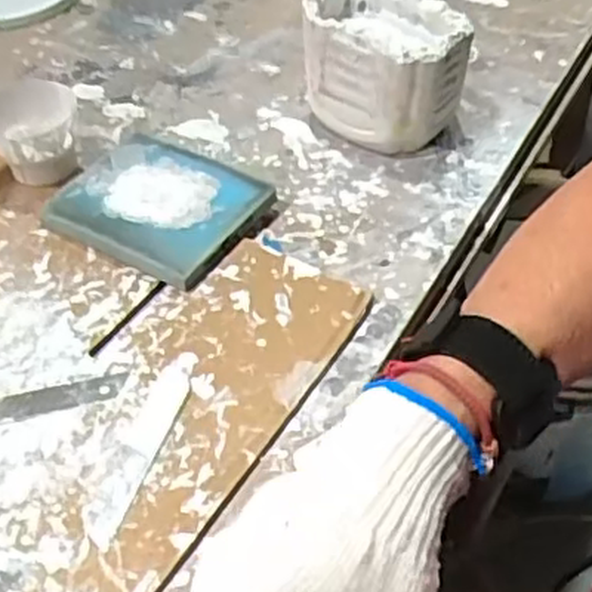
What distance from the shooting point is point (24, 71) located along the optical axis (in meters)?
0.683

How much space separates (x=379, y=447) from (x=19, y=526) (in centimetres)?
20.6

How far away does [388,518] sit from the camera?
0.266 meters

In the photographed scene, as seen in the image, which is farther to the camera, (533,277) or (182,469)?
(182,469)

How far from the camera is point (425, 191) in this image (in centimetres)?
56.2

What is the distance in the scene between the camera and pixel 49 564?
1.275ft

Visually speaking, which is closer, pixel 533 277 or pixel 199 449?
pixel 533 277

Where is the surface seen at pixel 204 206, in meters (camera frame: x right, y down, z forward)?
(-0.057, -0.056, 0.525)

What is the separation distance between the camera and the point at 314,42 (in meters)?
0.569

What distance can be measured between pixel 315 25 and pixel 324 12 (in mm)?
27

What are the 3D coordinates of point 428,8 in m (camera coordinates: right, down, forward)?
(0.091, -0.198, 0.563)

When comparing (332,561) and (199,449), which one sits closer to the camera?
(332,561)

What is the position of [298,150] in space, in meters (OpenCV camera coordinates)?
(0.002, -0.105, 0.596)

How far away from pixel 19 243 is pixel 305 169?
0.195 meters

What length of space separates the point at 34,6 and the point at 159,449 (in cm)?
48.1

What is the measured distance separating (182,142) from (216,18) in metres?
0.174

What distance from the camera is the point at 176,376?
0.455m

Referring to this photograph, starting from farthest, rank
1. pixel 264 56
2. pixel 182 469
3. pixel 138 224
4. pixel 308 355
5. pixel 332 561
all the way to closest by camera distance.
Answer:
pixel 264 56, pixel 138 224, pixel 308 355, pixel 182 469, pixel 332 561

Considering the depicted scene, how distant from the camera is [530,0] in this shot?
0.729m

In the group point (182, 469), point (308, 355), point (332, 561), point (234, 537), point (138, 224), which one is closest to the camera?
point (332, 561)

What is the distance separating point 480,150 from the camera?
588 mm

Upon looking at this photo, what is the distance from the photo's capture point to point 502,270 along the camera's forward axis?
321mm
